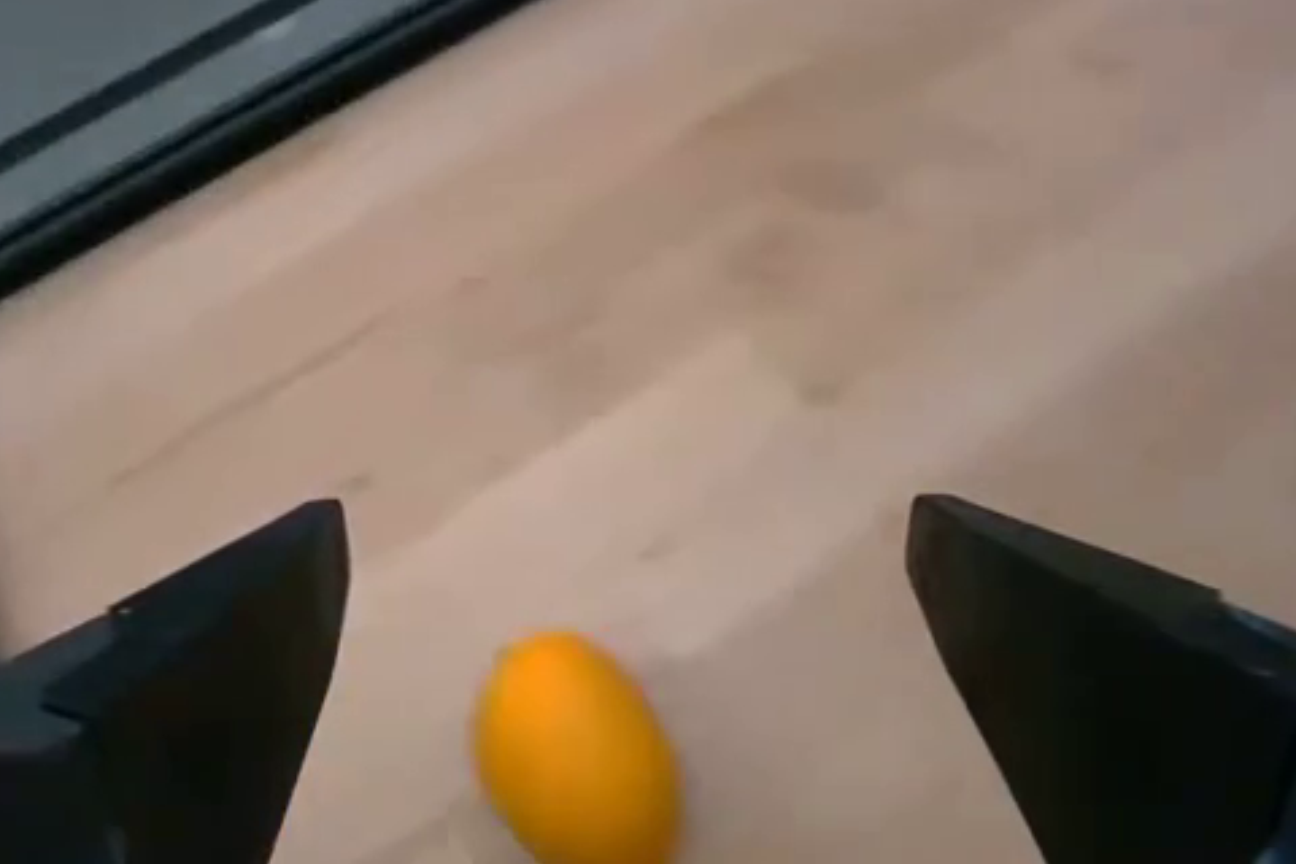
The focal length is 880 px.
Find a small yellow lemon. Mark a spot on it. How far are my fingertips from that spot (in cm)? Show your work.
Where the fingertips would meet: at (622, 545), depth ≈ 11.0 cm
Small yellow lemon: at (573, 751), depth ≈ 24.8 cm
Forward = object depth - fingertip depth = 24.8 - 11.0 = 13.8 cm
Right of the fingertips ≈ -0.1 cm
Down from the fingertips ≈ 8.3 cm
Distance = √(forward² + right² + down²) = √(13.8² + (-0.1)² + 8.3²) = 16.1 cm
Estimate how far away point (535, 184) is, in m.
0.398
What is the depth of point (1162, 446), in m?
0.320
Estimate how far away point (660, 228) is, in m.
0.382
